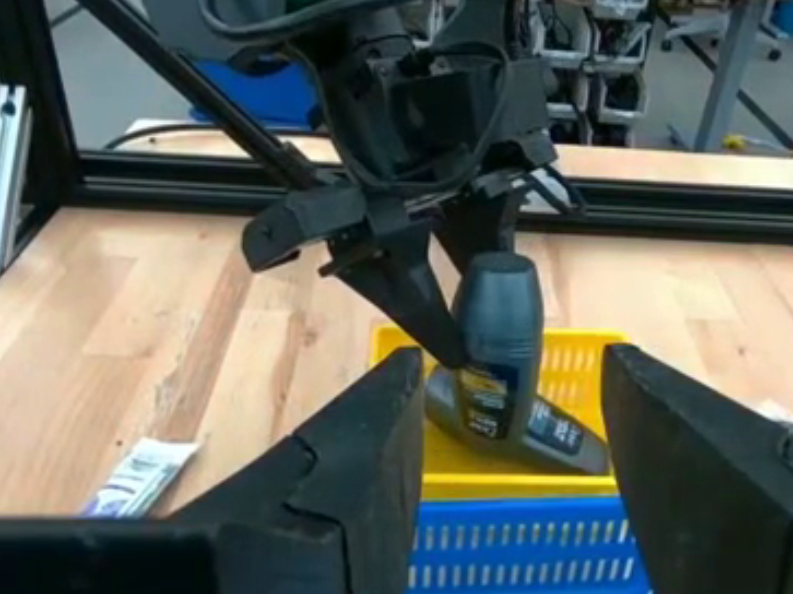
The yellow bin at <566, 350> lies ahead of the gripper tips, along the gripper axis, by 27.9 centimetres.
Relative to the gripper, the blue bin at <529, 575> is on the right.
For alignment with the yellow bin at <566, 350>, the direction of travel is right.
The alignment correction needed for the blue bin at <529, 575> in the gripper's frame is 3.1 centimetres right and 20.6 centimetres down.
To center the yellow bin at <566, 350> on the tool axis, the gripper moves 6.4 centimetres right and 14.8 centimetres down.
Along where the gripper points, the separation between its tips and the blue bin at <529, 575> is 16.3 centimetres.
